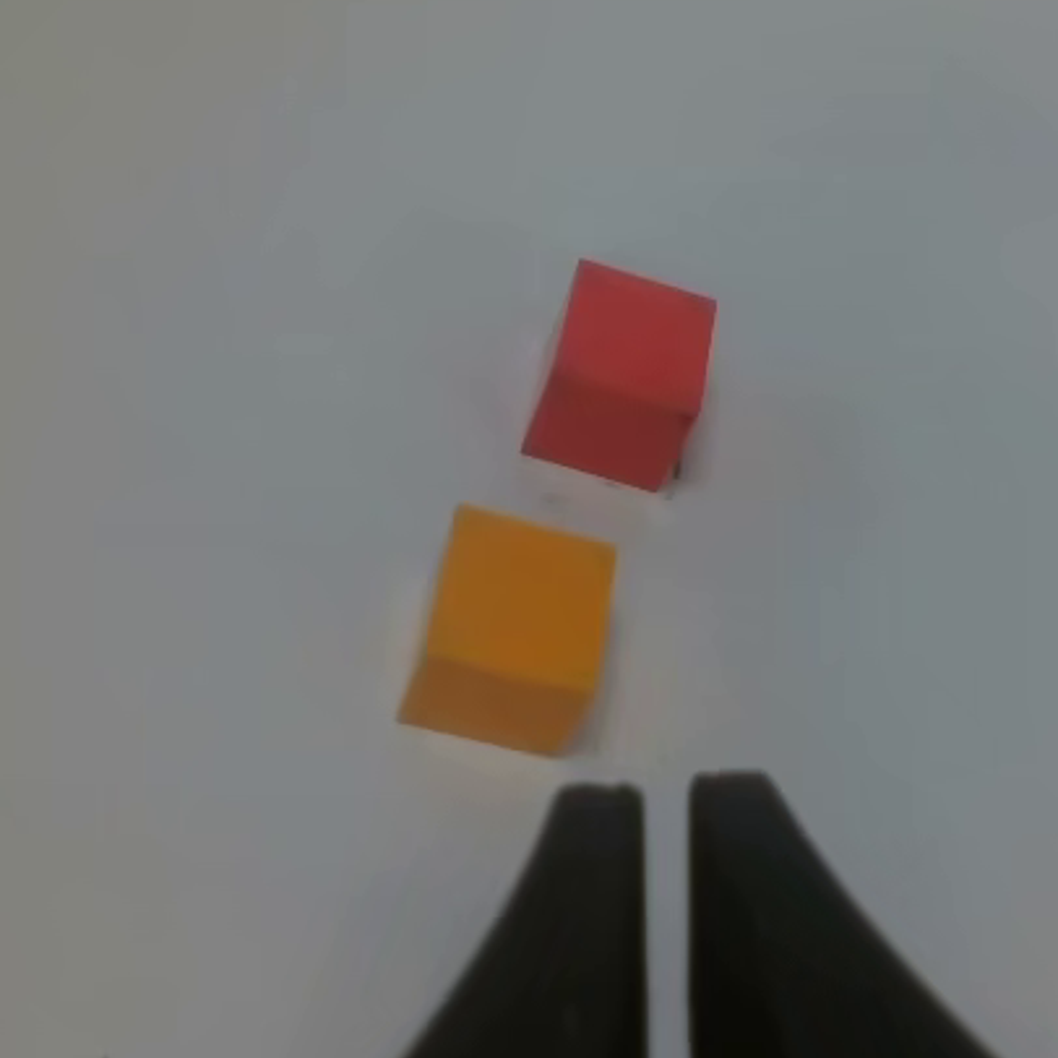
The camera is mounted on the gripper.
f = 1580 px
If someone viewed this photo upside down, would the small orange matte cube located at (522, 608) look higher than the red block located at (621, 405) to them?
yes
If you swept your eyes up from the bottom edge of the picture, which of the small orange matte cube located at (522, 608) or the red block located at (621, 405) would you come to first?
the small orange matte cube
